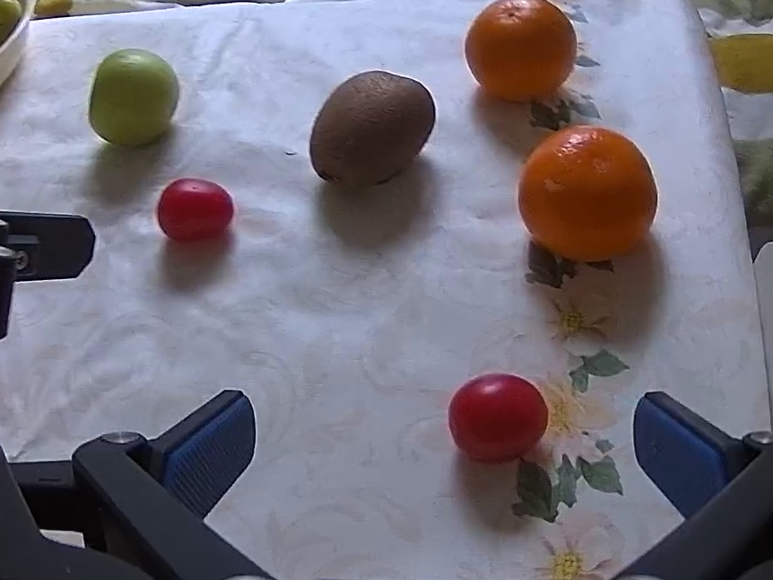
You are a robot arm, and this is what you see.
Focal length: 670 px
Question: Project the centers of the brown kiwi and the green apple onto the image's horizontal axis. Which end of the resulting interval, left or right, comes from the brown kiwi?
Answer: Right

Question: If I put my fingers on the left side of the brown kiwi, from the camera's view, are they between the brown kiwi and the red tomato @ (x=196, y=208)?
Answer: Yes

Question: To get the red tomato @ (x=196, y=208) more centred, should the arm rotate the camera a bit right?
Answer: No

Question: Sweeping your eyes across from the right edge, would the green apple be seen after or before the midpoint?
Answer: After

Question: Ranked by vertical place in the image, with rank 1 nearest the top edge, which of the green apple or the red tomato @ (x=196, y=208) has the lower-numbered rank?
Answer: The green apple

